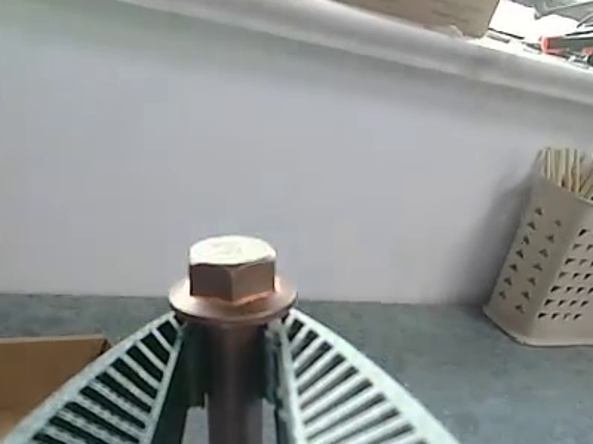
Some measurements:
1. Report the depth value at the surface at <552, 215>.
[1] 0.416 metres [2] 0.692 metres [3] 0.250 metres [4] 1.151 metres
2
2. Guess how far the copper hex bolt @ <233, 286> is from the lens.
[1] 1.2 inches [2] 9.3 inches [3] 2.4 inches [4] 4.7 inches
4
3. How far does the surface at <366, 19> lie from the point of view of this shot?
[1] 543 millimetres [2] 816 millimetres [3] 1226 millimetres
1
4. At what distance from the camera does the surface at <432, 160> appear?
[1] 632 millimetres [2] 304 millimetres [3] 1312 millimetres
1
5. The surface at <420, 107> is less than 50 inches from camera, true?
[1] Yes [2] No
1
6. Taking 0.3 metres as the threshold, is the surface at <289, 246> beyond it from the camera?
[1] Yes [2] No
1
